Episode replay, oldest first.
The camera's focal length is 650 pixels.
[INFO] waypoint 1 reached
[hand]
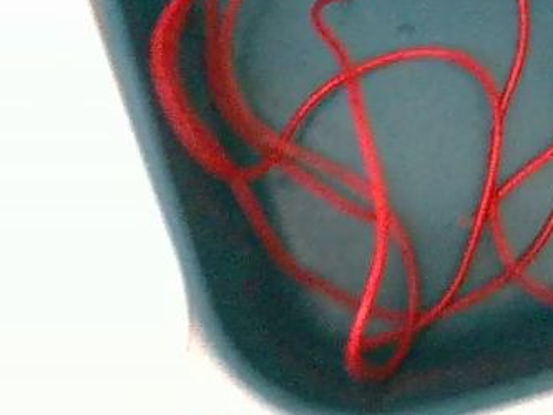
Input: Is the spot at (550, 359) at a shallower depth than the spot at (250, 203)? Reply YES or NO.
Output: YES
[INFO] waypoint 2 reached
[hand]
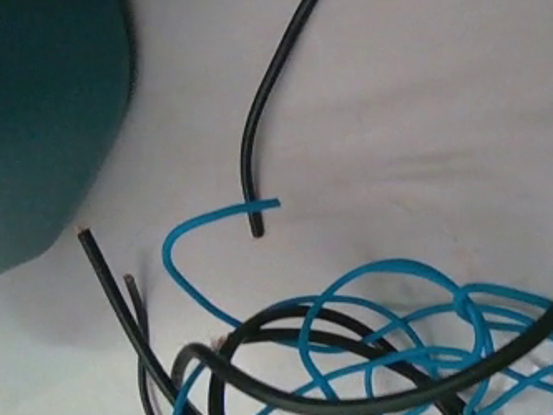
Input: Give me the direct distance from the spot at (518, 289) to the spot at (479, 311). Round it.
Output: I get 1 cm.
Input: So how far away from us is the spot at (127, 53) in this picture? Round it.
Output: It's 20 cm away.
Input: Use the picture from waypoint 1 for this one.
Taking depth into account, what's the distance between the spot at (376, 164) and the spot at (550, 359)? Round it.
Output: Best guess: 9 cm.
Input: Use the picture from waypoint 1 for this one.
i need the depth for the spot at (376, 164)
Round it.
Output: The spot at (376, 164) sits about 23 cm away.
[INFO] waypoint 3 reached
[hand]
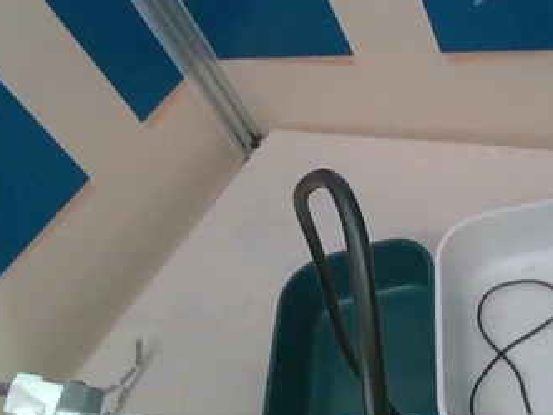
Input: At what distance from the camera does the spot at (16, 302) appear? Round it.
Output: About 84 cm from the camera.
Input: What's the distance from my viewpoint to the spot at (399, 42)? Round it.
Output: 75 cm from the camera.
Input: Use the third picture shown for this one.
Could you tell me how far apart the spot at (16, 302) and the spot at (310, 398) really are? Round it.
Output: 41 cm or so.
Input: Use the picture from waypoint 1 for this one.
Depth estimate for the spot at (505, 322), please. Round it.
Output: 22 cm.
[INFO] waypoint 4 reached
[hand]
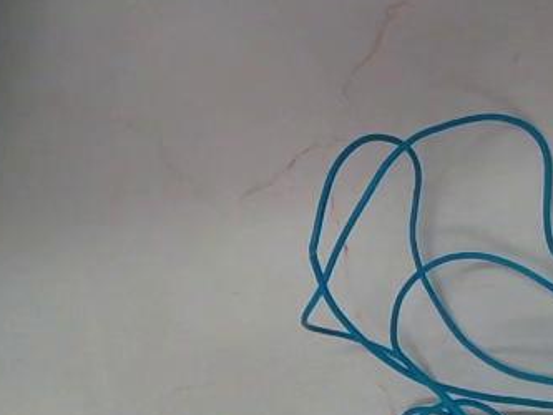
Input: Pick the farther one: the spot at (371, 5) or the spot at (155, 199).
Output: That would be the spot at (155, 199).
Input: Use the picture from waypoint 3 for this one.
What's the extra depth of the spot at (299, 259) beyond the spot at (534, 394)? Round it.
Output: 26 cm behind.
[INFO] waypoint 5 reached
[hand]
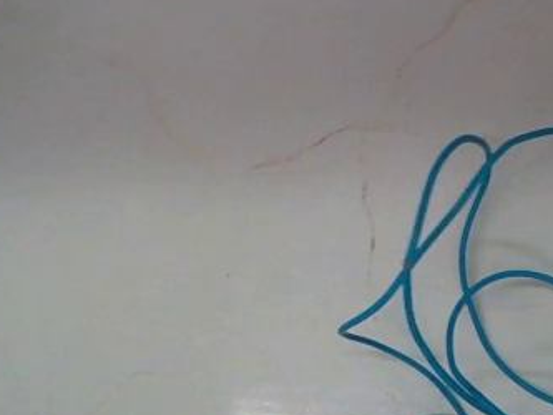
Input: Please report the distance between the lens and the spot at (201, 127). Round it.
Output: The spot at (201, 127) sits about 21 cm away.
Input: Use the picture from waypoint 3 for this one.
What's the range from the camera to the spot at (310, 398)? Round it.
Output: It's 63 cm away.
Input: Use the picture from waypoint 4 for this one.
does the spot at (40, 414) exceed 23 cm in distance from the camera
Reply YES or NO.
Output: YES
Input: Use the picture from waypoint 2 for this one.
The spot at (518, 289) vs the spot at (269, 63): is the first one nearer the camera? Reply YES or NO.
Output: YES
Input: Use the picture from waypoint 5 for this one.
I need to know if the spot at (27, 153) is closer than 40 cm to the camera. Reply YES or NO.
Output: YES
